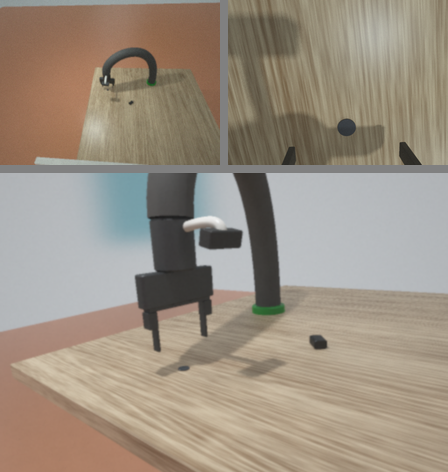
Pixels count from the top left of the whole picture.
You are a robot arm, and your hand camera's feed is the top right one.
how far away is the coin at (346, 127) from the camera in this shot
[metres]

0.204 metres

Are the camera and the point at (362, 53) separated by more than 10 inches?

no

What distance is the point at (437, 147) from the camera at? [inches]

8.5 inches

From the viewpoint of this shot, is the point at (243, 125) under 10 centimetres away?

no

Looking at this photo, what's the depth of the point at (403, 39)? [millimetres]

187 millimetres

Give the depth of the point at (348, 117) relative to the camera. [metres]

0.204 metres

